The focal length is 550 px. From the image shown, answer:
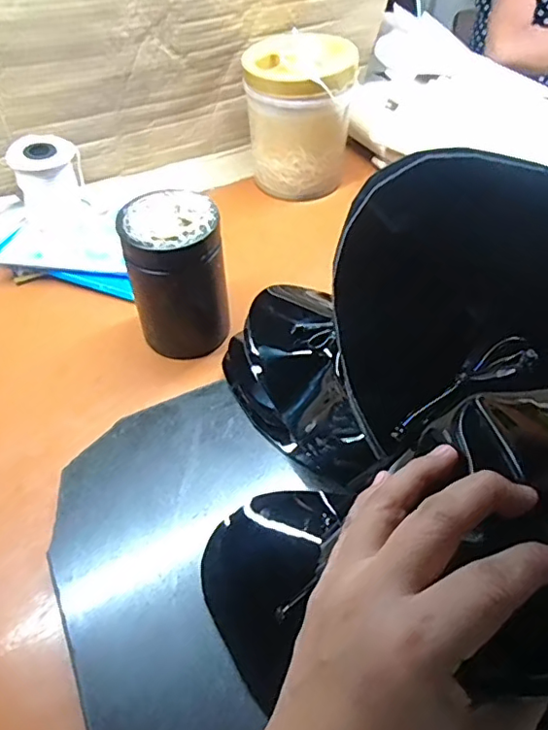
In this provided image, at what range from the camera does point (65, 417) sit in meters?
0.538

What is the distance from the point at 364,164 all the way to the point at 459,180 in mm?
595

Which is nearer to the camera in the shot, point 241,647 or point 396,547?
point 396,547

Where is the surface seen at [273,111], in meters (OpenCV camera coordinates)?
(-0.001, -0.313, 0.672)

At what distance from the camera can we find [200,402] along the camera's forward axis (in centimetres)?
51.3

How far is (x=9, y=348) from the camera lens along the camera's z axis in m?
0.589

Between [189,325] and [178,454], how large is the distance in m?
0.144

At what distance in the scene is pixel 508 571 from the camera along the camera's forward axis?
0.194 meters

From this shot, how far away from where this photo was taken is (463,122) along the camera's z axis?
0.729 m

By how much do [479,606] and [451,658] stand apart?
20 millimetres

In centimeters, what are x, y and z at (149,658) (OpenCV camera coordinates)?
(-8.5, 19.9, 37.0)

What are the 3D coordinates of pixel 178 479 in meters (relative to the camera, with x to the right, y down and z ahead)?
(-0.081, 0.096, 0.460)

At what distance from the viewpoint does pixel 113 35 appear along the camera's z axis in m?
0.617

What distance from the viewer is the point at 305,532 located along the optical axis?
393 mm

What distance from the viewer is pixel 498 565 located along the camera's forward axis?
197mm

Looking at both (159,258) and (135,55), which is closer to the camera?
(159,258)

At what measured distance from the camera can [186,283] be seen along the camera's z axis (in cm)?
51.5

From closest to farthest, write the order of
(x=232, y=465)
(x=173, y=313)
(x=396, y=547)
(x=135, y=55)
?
(x=396, y=547) → (x=232, y=465) → (x=173, y=313) → (x=135, y=55)

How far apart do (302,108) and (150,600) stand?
0.568 metres

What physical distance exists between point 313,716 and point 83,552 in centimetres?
27.4

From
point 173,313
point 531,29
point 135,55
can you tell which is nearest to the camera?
point 173,313

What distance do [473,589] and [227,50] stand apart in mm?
728
